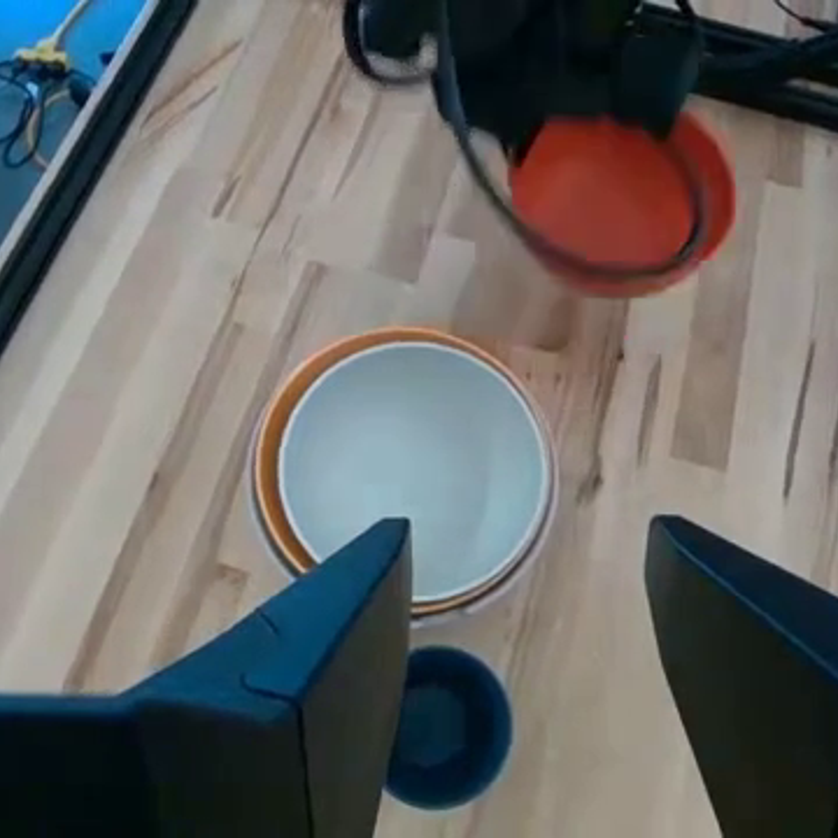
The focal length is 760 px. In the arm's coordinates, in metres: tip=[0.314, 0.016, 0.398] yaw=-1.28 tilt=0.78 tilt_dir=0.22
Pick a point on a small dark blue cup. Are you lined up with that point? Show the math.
Small dark blue cup: pixel (450, 748)
Spot straight below the gripper: (424, 710)
Error right in the picture ≈ 0.014 m
Error up in the picture ≈ -0.019 m
Picture right, in the arm's axes = (cos(yaw), sin(yaw)) = (cos(-1.28), sin(-1.28)) = (0.287, -0.958)
Picture up, in the arm's axes = (-sin(yaw), cos(yaw)) = (0.958, 0.287)
Move = error right * picture right + error up * picture up = 0.014 * (0.287, -0.958) + (-0.019) * (0.958, 0.287) = (-0.014, -0.019) m
New position = tip + move = (0.314, 0.016) + (-0.014, -0.019) = (0.300, -0.003) m
Length of the move = sqrt((-0.014)^2 + (-0.019)^2) = 0.024 m
Lined up (within 0.02 m)? 0.024 >= 0.02, so no
